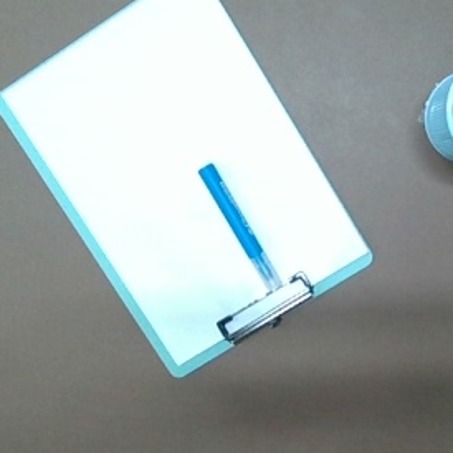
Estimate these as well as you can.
Q1. I'm curious how wide the white notepad seen at [161, 95] is. Tell me briefly.
A1. Around 220 mm, I'd say.

Q2. distance between the blue marker seen at [209, 172] and the white notepad seen at [161, 95]? Tell me briefly.
A2. About 84 mm.

